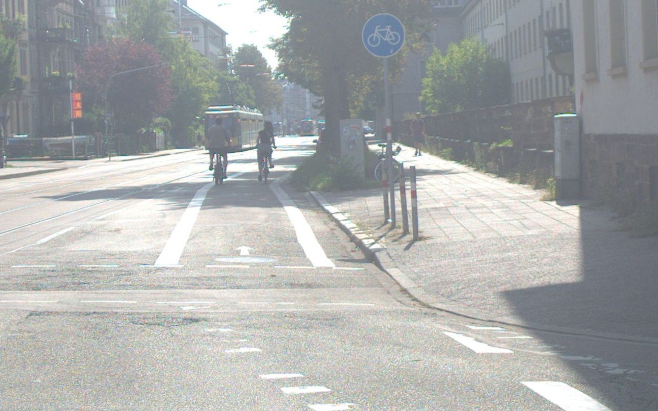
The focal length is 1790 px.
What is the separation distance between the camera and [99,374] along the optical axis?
1088cm

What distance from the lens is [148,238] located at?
24.2m

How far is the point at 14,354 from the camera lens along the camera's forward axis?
11.8 m

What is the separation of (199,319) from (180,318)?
0.15 m

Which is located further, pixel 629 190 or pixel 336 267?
pixel 629 190

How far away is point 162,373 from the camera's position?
1089 cm

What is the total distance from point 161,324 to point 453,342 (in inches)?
96.6

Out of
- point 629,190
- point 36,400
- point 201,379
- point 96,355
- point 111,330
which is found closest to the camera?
point 36,400

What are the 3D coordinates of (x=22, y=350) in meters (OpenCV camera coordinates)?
(-2.08, 0.98, 12.17)

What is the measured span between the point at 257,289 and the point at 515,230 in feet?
19.3

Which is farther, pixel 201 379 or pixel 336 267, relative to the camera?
pixel 336 267

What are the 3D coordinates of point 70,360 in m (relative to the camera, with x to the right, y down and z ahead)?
(-1.65, 0.98, 11.46)

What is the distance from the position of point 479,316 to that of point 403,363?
340 centimetres

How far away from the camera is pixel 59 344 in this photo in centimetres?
1247

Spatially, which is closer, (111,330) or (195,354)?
(195,354)

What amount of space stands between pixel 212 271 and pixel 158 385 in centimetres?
853

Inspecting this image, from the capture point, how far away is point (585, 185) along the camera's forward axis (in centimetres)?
2771

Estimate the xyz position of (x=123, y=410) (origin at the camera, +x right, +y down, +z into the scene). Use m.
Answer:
(-1.07, 1.06, 9.32)

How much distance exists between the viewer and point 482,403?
9.42 meters

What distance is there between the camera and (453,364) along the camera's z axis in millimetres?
11206

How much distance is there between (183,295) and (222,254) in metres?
5.22

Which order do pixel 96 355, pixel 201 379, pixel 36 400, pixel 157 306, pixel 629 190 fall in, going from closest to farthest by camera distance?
pixel 36 400
pixel 201 379
pixel 96 355
pixel 157 306
pixel 629 190

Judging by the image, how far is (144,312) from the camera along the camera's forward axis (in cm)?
1468
